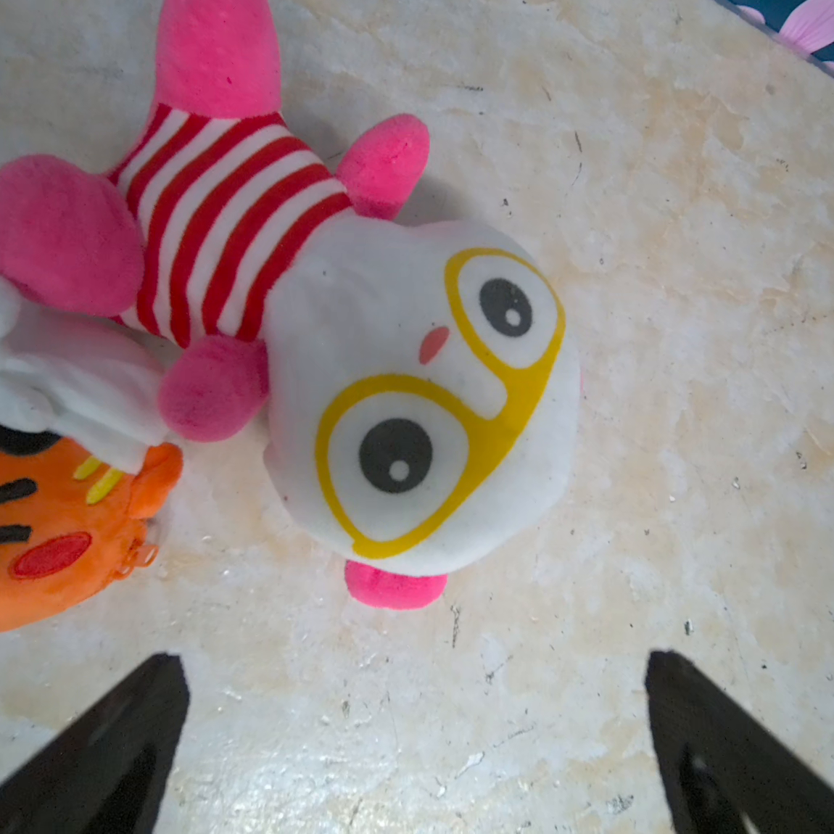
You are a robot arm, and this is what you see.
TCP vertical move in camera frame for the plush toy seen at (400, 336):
up
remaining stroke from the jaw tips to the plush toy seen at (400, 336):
70 millimetres
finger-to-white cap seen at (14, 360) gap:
127 millimetres
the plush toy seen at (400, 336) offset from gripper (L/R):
left: 7 millimetres
